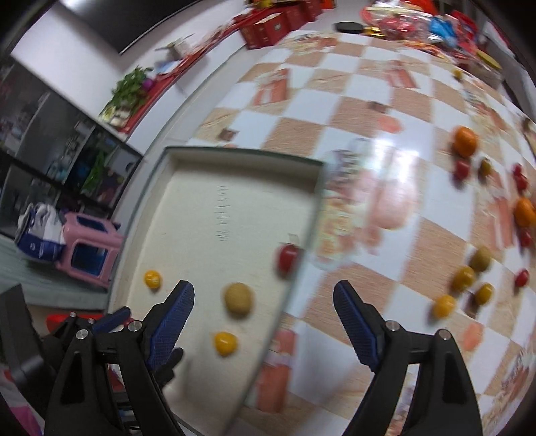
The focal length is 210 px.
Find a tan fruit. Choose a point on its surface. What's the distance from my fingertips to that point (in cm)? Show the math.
Where the fingertips would meet: at (264, 285), depth ≈ 12.9 cm
Tan fruit: at (237, 298), depth ≈ 16.1 cm
Forward = object depth - fingertip depth = 16.1 - 12.9 = 3.2 cm
Right of the fingertips ≈ -2.2 cm
Down from the fingertips ≈ 2.1 cm
Straight-line distance = √(forward² + right² + down²) = √(3.2² + (-2.2)² + 2.1²) = 4.4 cm
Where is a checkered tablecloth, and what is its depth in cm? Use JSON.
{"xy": [385, 116], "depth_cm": 19.0}
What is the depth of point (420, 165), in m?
0.161
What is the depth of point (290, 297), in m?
0.173
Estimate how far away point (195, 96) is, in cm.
133.7
